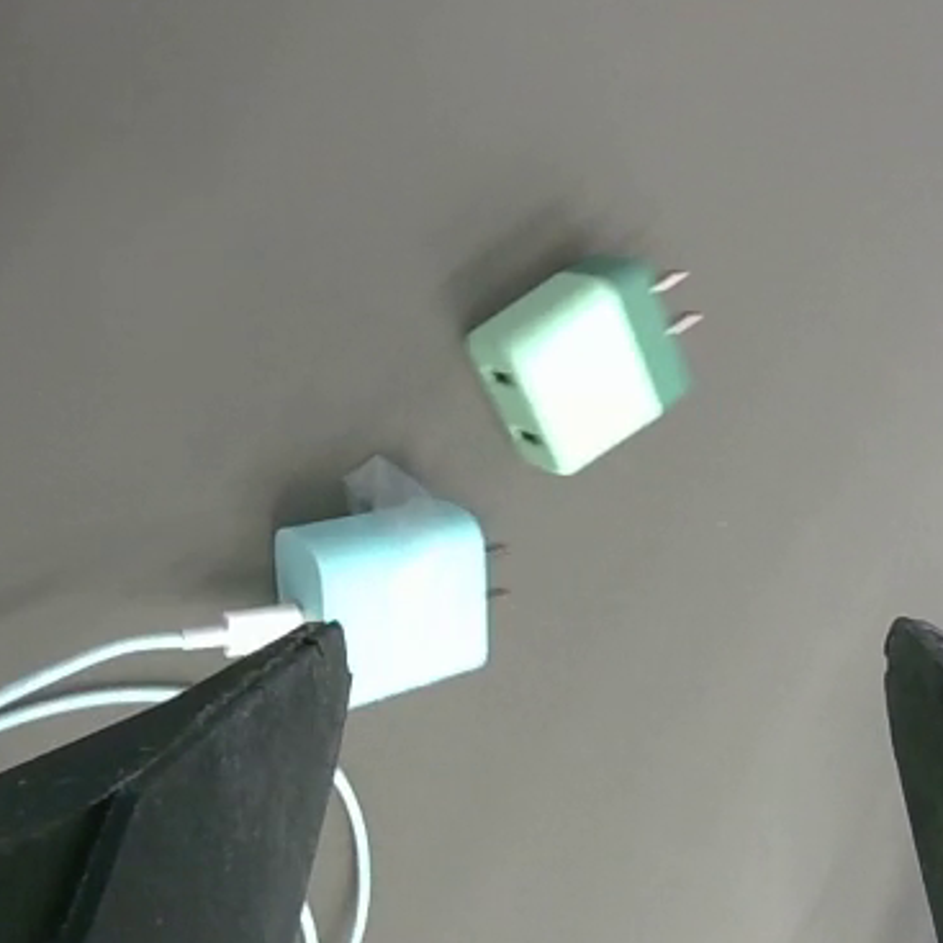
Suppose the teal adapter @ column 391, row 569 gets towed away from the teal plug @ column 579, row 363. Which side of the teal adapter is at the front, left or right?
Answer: left
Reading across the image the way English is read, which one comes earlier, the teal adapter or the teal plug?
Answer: the teal adapter
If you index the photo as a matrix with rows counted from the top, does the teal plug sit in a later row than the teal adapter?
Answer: no
